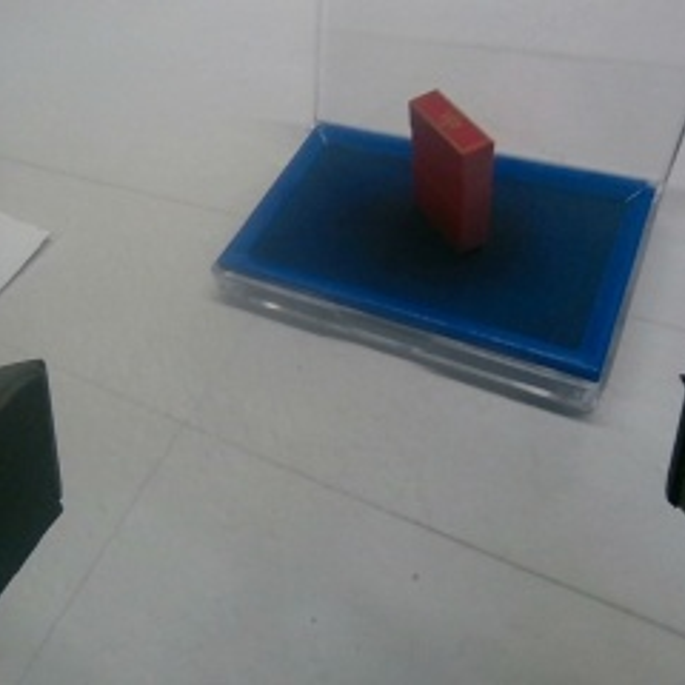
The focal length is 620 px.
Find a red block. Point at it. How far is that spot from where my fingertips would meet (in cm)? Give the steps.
Where the fingertips would meet: pixel (353, 377), depth ≈ 11.2 cm
Red block: pixel (449, 144), depth ≈ 18.2 cm
Forward = object depth - fingertip depth = 18.2 - 11.2 = 7.0 cm
Right of the fingertips ≈ 3.4 cm
Down from the fingertips ≈ -6.5 cm
Distance = √(forward² + right² + down²) = √(7.0² + 3.4² + (-6.5)²) = 10.1 cm
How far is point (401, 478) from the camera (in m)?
0.186
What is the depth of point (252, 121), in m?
0.300
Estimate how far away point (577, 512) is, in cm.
17.2
